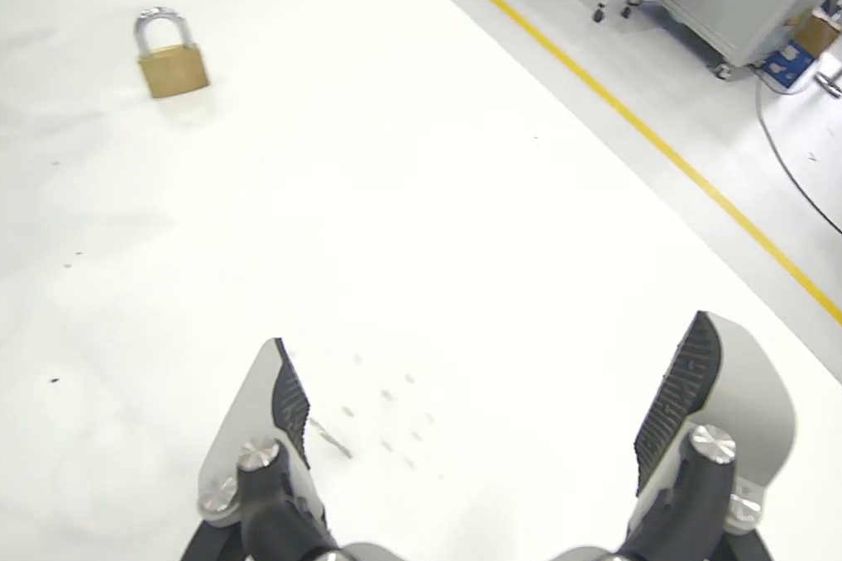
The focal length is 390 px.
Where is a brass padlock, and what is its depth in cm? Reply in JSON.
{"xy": [166, 66], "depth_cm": 27.7}
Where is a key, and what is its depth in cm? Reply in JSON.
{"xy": [332, 441], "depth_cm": 22.5}
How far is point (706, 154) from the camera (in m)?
1.917
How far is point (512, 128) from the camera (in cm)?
38.4
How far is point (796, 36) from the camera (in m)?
2.512
